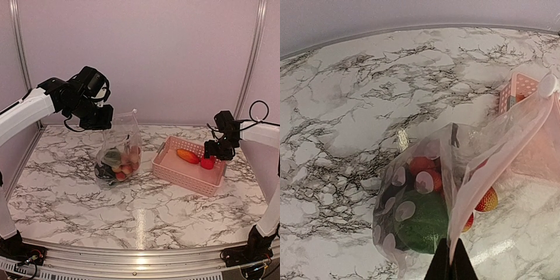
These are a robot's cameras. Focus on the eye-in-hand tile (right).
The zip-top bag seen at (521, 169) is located 33.9 centimetres from the end effector's fingertips.
